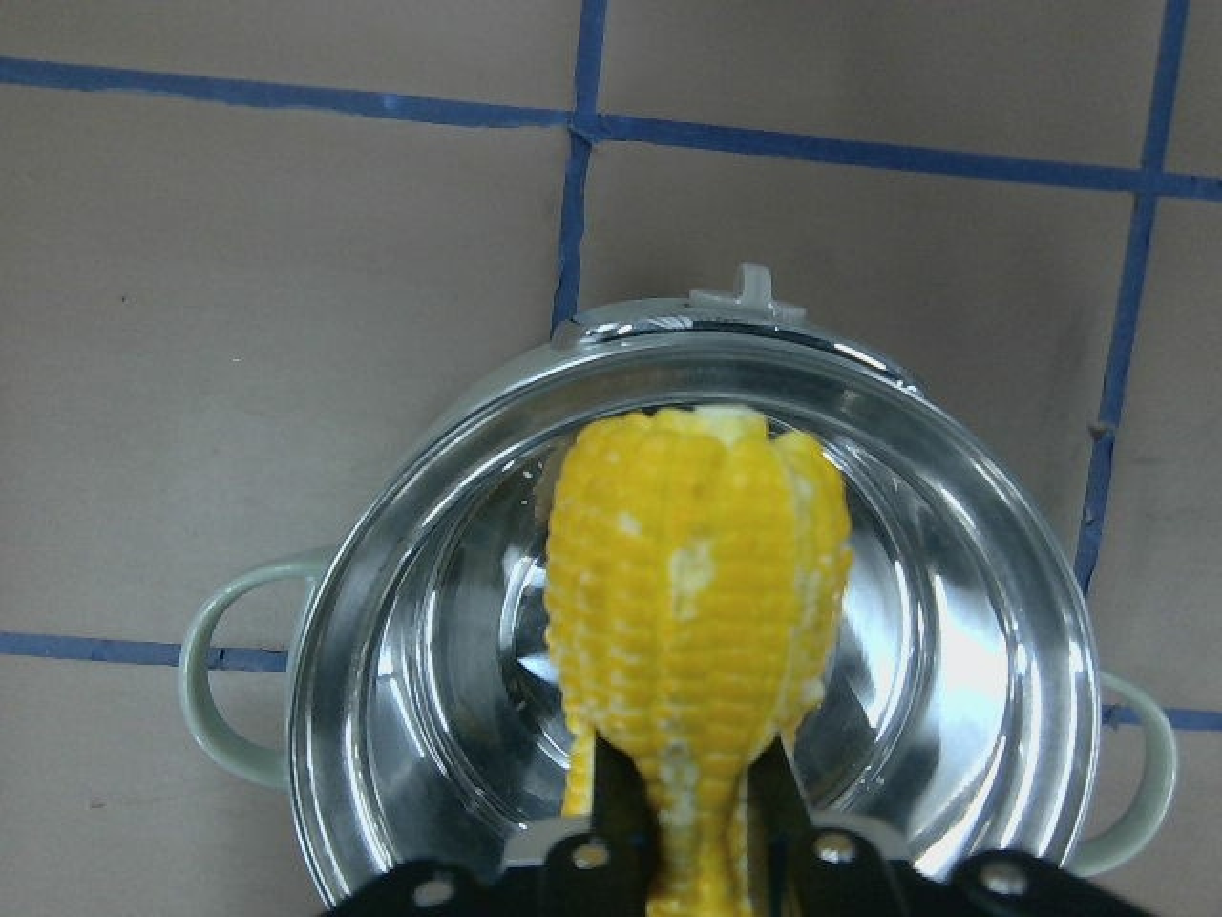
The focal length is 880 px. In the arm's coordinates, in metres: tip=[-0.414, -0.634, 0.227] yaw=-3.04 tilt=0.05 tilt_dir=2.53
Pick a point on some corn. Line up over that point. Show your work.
Corn: pixel (697, 533)
Going straight down, the gripper lands at: (684, 778)
Gap right in the image ≈ 0.002 m
Gap up in the image ≈ 0.047 m
Image right, in the arm's axes = (cos(yaw), sin(yaw)) = (cos(-3.04), sin(-3.04)) = (-0.995, -0.101)
Image up, in the arm's axes = (-sin(yaw), cos(yaw)) = (0.101, -0.995)
Move = gap right × image right + gap up × image up = 0.002 × (-0.995, -0.101) + 0.047 × (0.101, -0.995) = (0.003, -0.047) m
Goal = tip + move = (-0.414, -0.634) + (0.003, -0.047) = (-0.411, -0.681) m
Length of the move = √(0.003² + (-0.047)²) = 0.047 m
Lined up already (within 0.02 m)? 0.047 ≥ 0.02, so no
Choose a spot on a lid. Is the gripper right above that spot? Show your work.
Lid: pixel (951, 730)
Going straight down, the gripper lands at: (684, 778)
Gap right in the image ≈ 0.109 m
Gap up in the image ≈ -0.056 m (measured parallel to the ground, though from here the point appears above the landing spot)
Image right, in the arm's axes = (cos(yaw), sin(yaw)) = (cos(-3.04), sin(-3.04)) = (-0.995, -0.101)
Image up, in the arm's axes = (-sin(yaw), cos(yaw)) = (0.101, -0.995)
Move = gap right × image right + gap up × image up = 0.109 × (-0.995, -0.101) + (-0.056) × (0.101, -0.995) = (-0.114, 0.045) m
Goal = tip + move = (-0.414, -0.634) + (-0.114, 0.045) = (-0.528, -0.589) m
Length of the move = √((-0.114)² + 0.045²) = 0.123 m
Lined up (within 0.02 m)? 0.123 ≥ 0.02, so no
